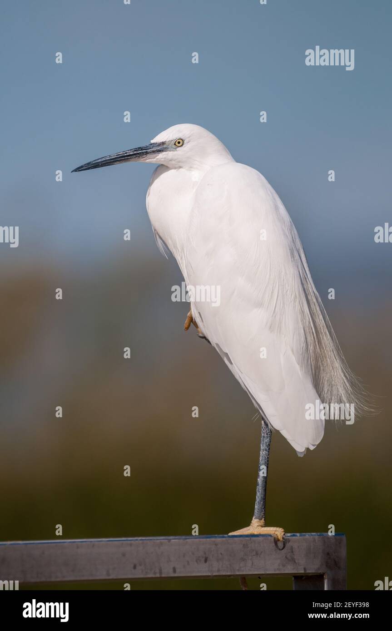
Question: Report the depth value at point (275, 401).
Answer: Depth: 0.876 m.

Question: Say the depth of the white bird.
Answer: 0.910 m from the camera.

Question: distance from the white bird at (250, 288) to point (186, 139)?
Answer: I get 0.167 m.

